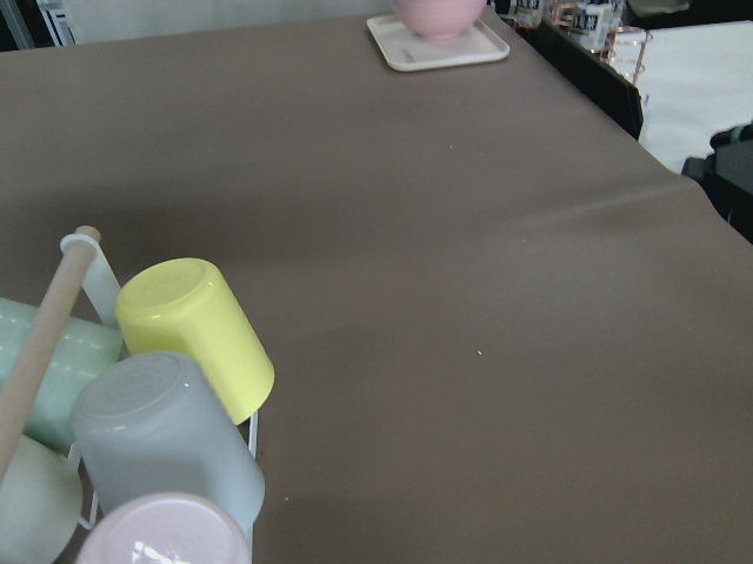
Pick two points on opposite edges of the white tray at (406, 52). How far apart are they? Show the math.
Real span ~ 24.0 cm
Edges: (377, 42), (505, 42)
Apparent span = 505 - 377 = 128 px
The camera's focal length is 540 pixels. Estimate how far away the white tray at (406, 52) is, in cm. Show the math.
Distance from the camera = focal length * real span / apparent span = 540 * 24.0 / 128 = 101.2 cm
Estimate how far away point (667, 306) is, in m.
0.475
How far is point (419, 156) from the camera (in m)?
0.707
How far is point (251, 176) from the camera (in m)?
0.694
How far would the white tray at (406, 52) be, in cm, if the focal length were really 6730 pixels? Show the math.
Distance from the camera = focal length * real span / apparent span = 6730 * 24.0 / 128 = 1261.9 cm
